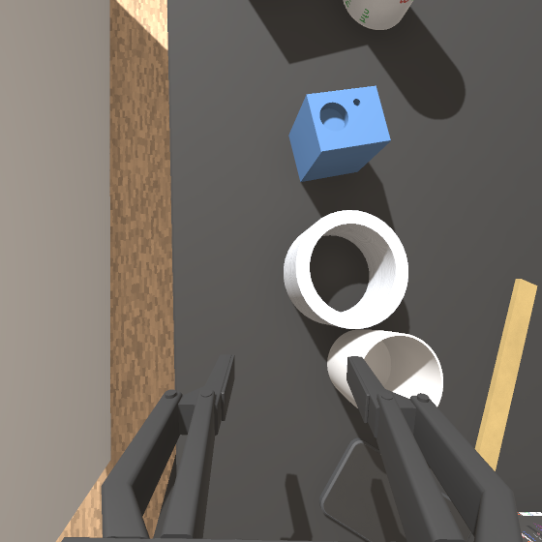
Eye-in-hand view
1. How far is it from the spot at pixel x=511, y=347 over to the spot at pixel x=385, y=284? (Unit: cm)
16.9
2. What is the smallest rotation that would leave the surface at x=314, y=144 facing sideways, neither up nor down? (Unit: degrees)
1
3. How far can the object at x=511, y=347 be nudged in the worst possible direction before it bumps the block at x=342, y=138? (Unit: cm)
20.9
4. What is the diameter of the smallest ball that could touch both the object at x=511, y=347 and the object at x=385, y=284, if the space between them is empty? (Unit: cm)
14.7
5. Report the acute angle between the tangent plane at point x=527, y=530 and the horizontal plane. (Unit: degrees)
90
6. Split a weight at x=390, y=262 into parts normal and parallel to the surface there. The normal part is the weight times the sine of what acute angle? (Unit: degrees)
1
